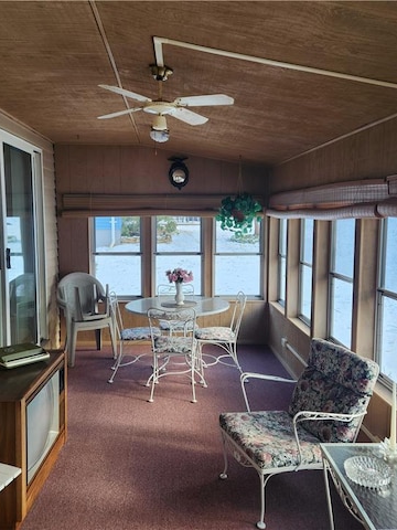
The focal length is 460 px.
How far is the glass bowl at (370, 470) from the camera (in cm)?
208.8
